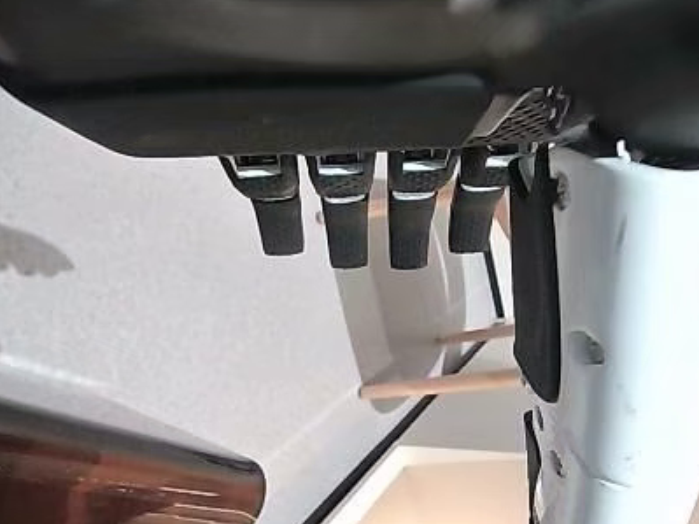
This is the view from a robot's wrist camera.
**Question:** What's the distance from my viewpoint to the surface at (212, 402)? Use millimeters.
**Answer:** The surface at (212, 402) sits about 743 mm away.

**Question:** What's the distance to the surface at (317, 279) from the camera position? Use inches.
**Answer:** Close to 37.6 in.

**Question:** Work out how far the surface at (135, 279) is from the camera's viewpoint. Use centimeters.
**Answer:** About 67.3 cm from the camera.

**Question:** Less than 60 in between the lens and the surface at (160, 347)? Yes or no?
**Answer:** yes

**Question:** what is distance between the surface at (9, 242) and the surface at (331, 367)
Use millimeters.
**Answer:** Somewhere around 522 mm.

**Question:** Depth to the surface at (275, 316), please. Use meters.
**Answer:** It's roughly 0.858 m from the lens.

